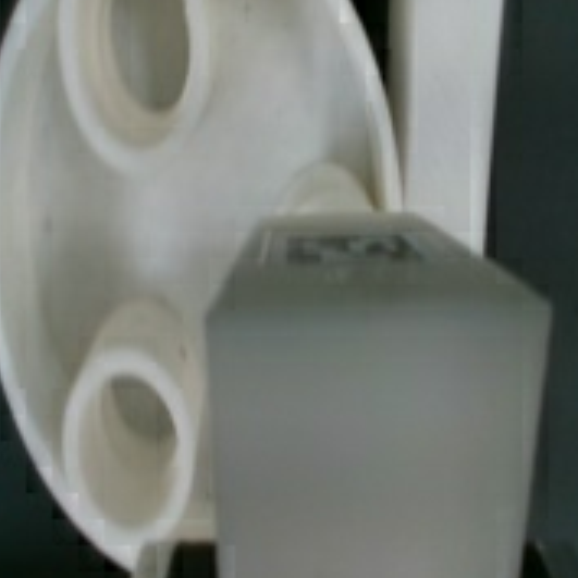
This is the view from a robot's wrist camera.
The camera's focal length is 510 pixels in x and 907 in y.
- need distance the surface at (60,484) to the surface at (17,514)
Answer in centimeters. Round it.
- About 4 cm.
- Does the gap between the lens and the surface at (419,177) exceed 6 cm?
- Yep.
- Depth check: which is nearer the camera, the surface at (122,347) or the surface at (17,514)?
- The surface at (122,347).
